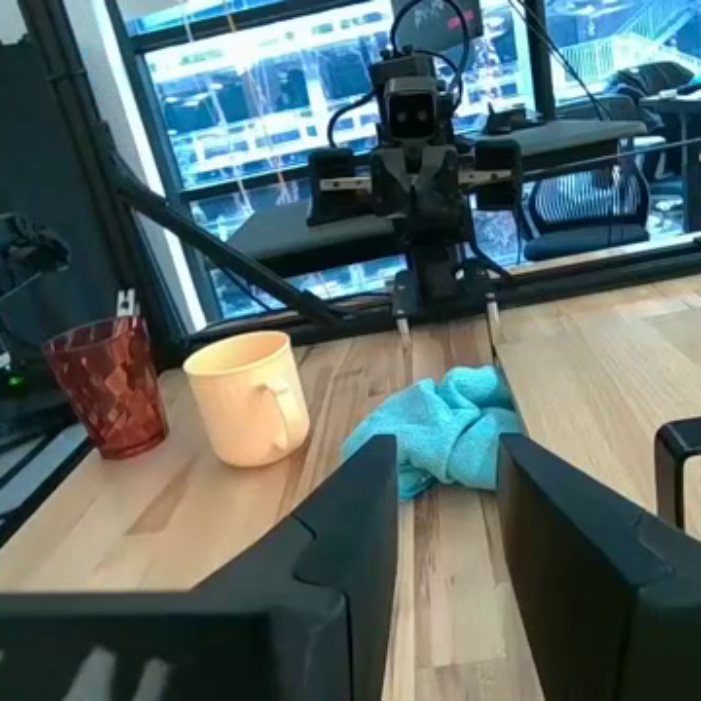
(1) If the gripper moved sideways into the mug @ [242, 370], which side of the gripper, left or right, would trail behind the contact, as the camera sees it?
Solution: Right
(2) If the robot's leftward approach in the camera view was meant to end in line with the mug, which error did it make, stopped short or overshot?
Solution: Stopped short
